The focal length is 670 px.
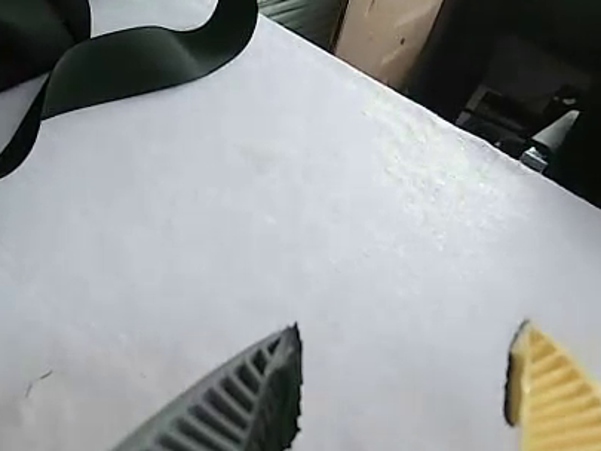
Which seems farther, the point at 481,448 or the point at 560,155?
the point at 560,155

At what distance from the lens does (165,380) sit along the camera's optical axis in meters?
0.227

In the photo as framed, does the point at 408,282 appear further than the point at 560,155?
No

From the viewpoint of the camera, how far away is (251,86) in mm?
336

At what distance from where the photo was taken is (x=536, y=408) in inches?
4.54

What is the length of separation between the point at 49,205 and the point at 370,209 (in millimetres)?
135

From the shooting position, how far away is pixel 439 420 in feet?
0.822

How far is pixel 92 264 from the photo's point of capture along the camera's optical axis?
24.6 cm

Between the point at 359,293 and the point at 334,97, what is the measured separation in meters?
0.121

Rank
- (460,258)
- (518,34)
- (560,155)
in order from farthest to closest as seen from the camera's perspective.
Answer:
(518,34) → (560,155) → (460,258)

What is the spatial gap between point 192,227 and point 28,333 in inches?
2.84

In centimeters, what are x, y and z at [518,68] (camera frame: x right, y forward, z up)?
(43.1, 129.4, 30.9)

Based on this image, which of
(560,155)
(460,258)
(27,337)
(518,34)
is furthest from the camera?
(518,34)

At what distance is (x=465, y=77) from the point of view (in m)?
1.367

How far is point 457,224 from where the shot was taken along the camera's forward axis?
0.320m

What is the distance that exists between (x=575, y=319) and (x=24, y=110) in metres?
0.256

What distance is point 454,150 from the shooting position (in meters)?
0.355

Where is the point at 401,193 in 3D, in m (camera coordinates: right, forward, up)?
(0.049, 0.321, 0.015)

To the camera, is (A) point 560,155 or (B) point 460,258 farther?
(A) point 560,155

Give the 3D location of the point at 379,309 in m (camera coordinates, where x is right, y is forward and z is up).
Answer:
(0.032, 0.274, -0.034)

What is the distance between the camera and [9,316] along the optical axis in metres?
0.225

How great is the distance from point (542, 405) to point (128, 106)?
237 mm

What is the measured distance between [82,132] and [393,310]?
0.148 metres
